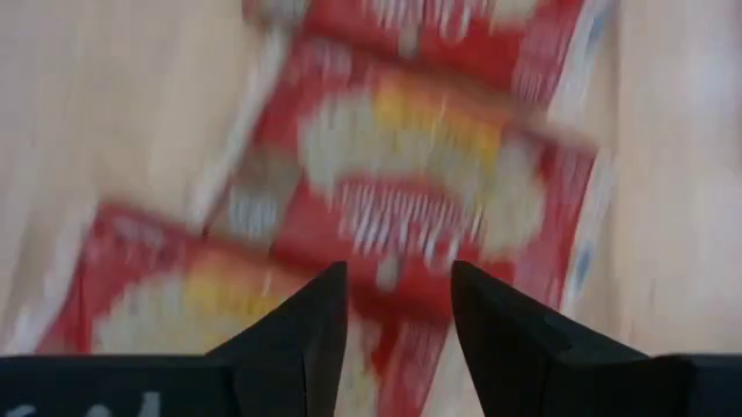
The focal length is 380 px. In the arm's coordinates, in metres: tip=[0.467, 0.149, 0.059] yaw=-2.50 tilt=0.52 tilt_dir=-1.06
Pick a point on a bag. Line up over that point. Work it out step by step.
Bag: pixel (429, 174)
Spot straight below the gripper: (384, 272)
Error right in the image: about 0.020 m
Error up in the image: about 0.044 m
Image right, in the arm's axes = (cos(yaw), sin(yaw)) = (cos(-2.50), sin(-2.50)) = (-0.801, -0.598)
Image up, in the arm's axes = (-sin(yaw), cos(yaw)) = (0.598, -0.801)
Move = error right * image right + error up * image up = 0.020 * (-0.801, -0.598) + 0.044 * (0.598, -0.801) = (0.010, -0.047) m
Goal = tip + move = (0.467, 0.149) + (0.010, -0.047) = (0.477, 0.102) m
Length of the move = sqrt(0.010^2 + (-0.047)^2) = 0.048 m
Lined up to begin with (within 0.02 m)? 0.048 >= 0.02, so no
